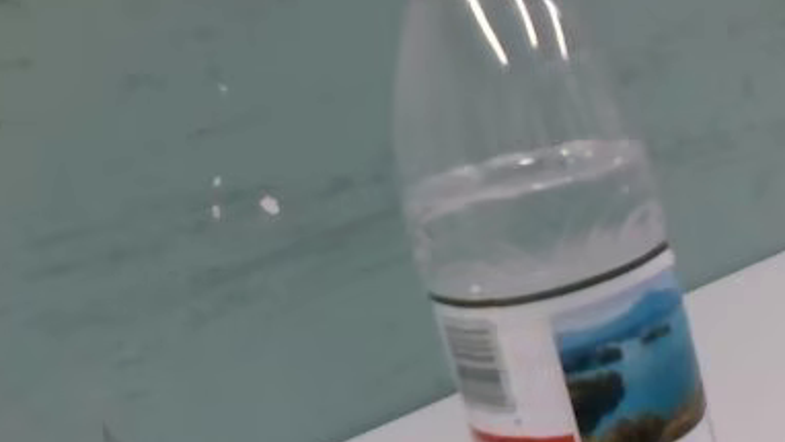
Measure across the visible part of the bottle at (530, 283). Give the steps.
True size ≈ 5.8 cm
Opposite edges: (437, 310), (666, 244)
Size in pixels = √((666 − 437)² + (310 − 244)²) = 238 px
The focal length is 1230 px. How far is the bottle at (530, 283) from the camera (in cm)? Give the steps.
Depth = focal length × true size / size in pixels = 1230 × 5.8 / 238 = 30.0 cm
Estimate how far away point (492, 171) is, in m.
0.292
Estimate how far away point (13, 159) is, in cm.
52.7
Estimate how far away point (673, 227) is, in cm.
69.1
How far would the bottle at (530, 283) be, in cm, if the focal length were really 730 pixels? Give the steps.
Depth = focal length × true size / size in pixels = 730 × 5.8 / 238 = 17.8 cm
